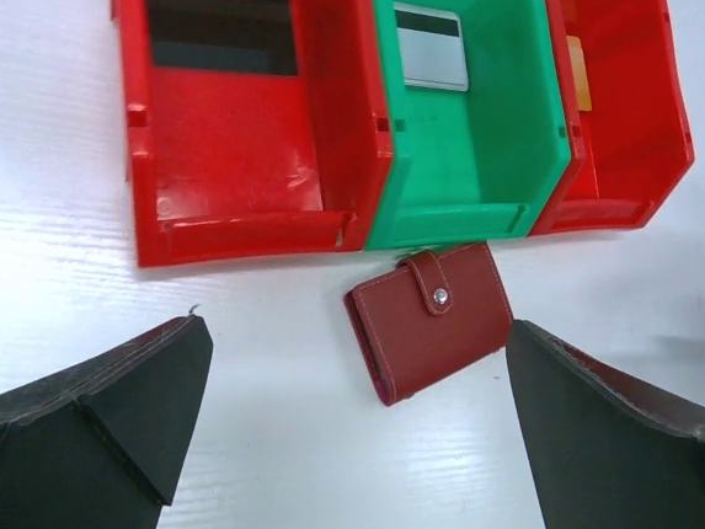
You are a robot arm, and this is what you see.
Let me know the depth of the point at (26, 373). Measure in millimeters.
The camera is 256 mm from the point at (26, 373).
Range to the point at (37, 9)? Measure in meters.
Around 0.279 m.
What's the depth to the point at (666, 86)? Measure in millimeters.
Estimated at 374 mm.
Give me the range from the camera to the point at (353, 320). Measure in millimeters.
321 mm or so.
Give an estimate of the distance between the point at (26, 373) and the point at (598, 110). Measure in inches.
About 16.9 in apart.
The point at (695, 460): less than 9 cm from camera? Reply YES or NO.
YES
